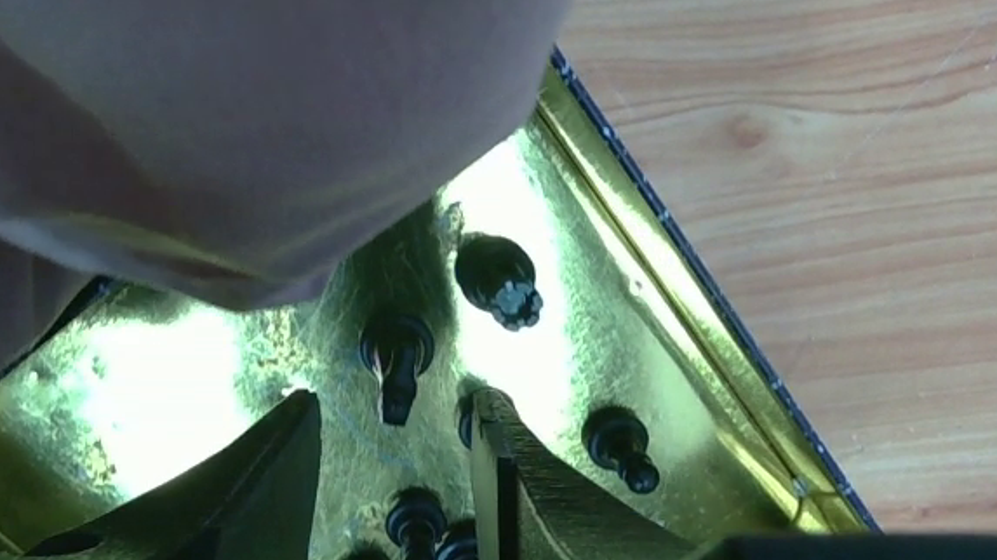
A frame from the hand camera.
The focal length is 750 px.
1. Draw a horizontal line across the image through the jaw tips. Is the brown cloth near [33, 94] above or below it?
In the image, the brown cloth near [33, 94] is above the jaw tips.
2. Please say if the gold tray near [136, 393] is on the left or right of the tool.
Left, judging by the image.
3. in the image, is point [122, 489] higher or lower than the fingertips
Point [122, 489] is lower in the image.
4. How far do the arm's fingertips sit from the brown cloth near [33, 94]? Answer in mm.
89 mm.
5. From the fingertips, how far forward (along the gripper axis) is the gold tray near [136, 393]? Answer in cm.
Around 2.0 cm forward.
